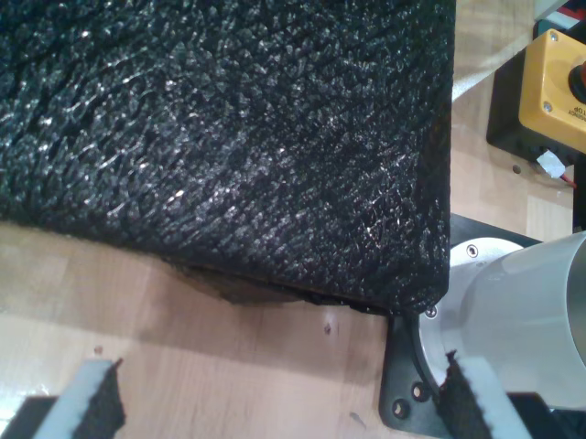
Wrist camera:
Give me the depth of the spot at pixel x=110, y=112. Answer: About 23.3 cm.
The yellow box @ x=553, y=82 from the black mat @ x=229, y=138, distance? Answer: About 24.5 cm.
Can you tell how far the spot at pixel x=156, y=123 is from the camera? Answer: About 23.8 cm.
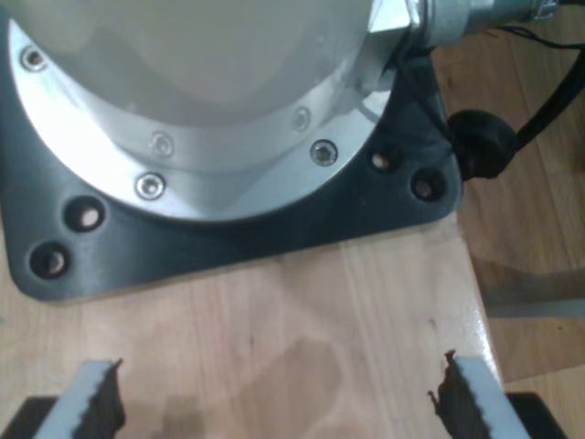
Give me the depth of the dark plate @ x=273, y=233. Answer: About 18.0 cm.
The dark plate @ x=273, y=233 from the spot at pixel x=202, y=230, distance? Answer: About 2.3 cm.
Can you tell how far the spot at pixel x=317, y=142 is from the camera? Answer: About 17.5 cm.
